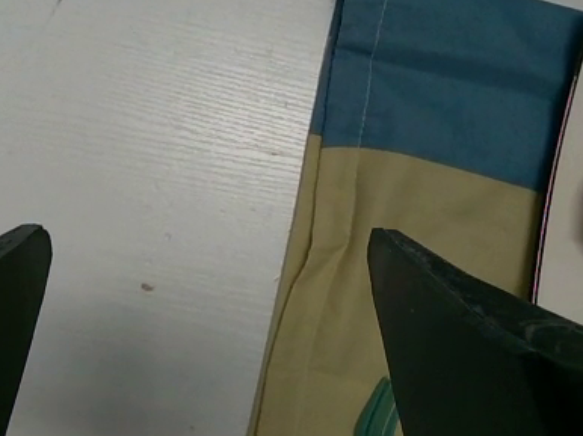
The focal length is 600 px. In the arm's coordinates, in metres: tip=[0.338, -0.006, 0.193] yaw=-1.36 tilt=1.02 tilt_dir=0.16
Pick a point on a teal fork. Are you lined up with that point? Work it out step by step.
Teal fork: pixel (375, 432)
Where the gripper would land if lowered straight down: (195, 247)
Offset right in the picture ≈ 0.098 m
Offset up in the picture ≈ -0.100 m
Picture right, in the arm's axes = (cos(yaw), sin(yaw)) = (cos(-1.36), sin(-1.36)) = (0.209, -0.978)
Picture up, in the arm's axes = (-sin(yaw), cos(yaw)) = (0.978, 0.209)
Move = offset right · picture right + offset up · picture up = 0.098 · (0.209, -0.978) + (-0.100) · (0.978, 0.209) = (-0.077, -0.117) m
Target = tip + move = (0.338, -0.006) + (-0.077, -0.117) = (0.261, -0.123) m
Length of the move = √((-0.077)² + (-0.117)²) = 0.140 m
Lined up (within 0.02 m)? 0.140 ≥ 0.02, so no
